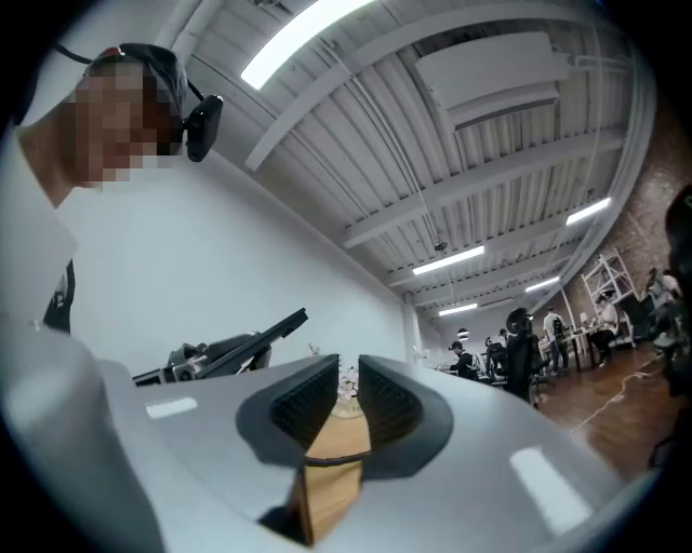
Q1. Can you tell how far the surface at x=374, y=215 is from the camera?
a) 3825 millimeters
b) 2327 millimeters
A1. b

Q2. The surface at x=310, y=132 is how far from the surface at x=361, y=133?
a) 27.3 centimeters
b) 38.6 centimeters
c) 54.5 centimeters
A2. c

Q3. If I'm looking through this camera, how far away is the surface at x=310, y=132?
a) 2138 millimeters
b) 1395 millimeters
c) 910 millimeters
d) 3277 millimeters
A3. b

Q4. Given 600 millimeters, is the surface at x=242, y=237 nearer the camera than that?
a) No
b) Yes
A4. a

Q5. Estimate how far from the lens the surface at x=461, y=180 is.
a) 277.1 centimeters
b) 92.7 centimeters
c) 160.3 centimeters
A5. c

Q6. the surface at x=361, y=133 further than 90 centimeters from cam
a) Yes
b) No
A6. a

